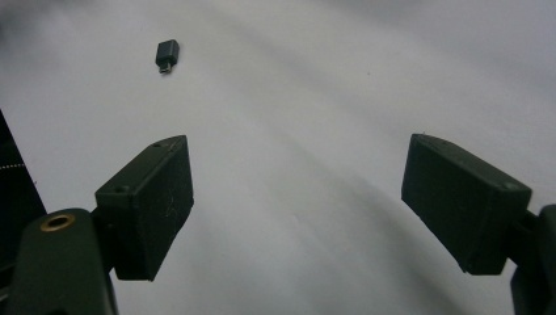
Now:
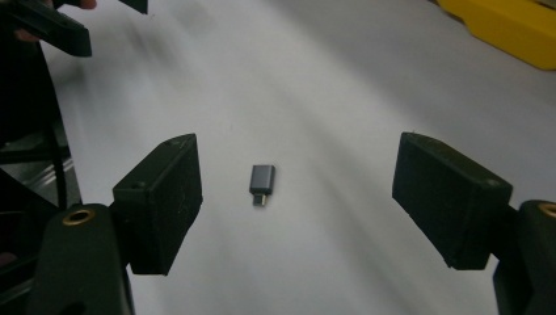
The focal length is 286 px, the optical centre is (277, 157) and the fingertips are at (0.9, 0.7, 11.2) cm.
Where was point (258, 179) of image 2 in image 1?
[162, 51]
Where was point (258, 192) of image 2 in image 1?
[163, 61]
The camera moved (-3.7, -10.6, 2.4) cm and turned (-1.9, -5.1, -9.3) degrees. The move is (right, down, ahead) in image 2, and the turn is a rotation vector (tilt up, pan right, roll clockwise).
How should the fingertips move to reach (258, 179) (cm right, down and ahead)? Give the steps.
Same point in image 1: (162, 51)
Lens distortion: small
With the camera's turn undone = (162, 51) rotated by (1.9, 5.1, 9.3) degrees = (208, 28)
Parallax in y = 28 - 179 = -151 px
Pixels from centre = 28 - 157 = -129 px
Depth = (focal length * move down - pixels from centre * move ahead) / parallax = (286 * (-10.6) - (-129) * 2.4) / (-151) = (-3031.6 - (-309.6)) / (-151) = -2722 / (-151) = 18.0 cm
Right of the camera = (x - centre x) * depth / focal length = (258 - 277) * 18.0 / 286 = -1.2 cm
Down from the camera = (y - centre y) * depth / focal length = (179 - 157) * 18.0 / 286 = 1.4 cm
Offset = (right, down, depth) - fingertips = (-1.2, 1.4, 18.0) - (0.9, 0.7, 11.2) = (-2.1, 0.7, 6.8) cm
Is that point where the fingertips would close? no
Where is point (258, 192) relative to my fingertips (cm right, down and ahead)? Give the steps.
Same point in image 1: (163, 61)
Lens distortion: small
With the camera's turn undone = (163, 61) rotated by (1.9, 5.1, 9.3) degrees = (207, 38)
Parallax in y = 38 - 192 = -154 px
Pixels from centre = 38 - 157 = -119 px
Depth = (focal length * move down - pixels from centre * move ahead) / parallax = (286 * (-10.6) - (-119) * 2.4) / (-154) = (-3031.6 - (-285.6)) / (-154) = -2746 / (-154) = 17.8 cm
Right of the camera = (x - centre x) * depth / focal length = (258 - 277) * 17.8 / 286 = -1.2 cm
Down from the camera = (y - centre y) * depth / focal length = (192 - 157) * 17.8 / 286 = 2.2 cm
Offset = (right, down, depth) - fingertips = (-1.2, 2.2, 17.8) - (0.9, 0.7, 11.2) = (-2.1, 1.5, 6.6) cm
Is that point where the fingertips would close? no
